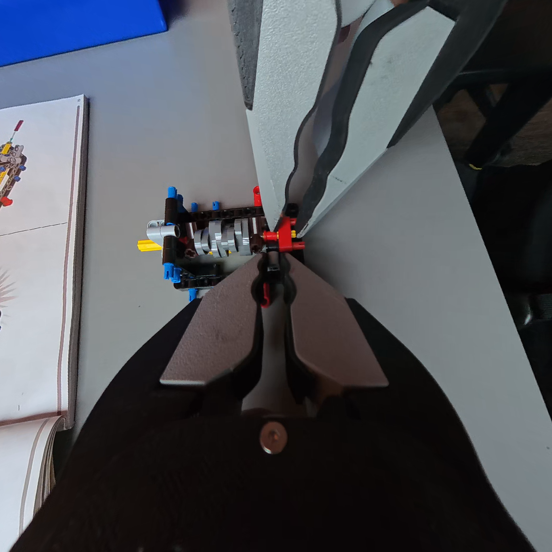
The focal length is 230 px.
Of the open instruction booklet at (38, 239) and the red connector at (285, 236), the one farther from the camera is the open instruction booklet.
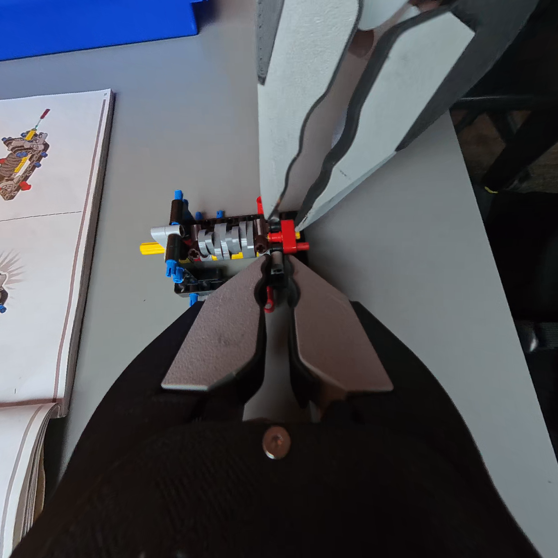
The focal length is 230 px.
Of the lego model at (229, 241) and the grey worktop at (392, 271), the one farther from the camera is the grey worktop.
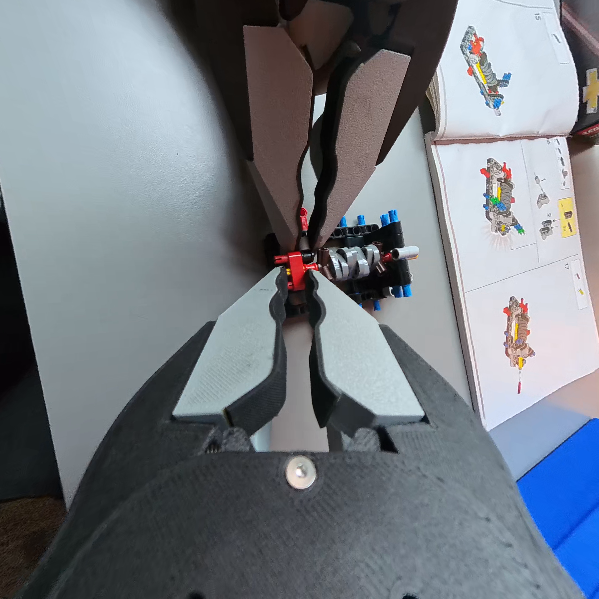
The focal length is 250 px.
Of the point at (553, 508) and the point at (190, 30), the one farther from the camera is the point at (553, 508).
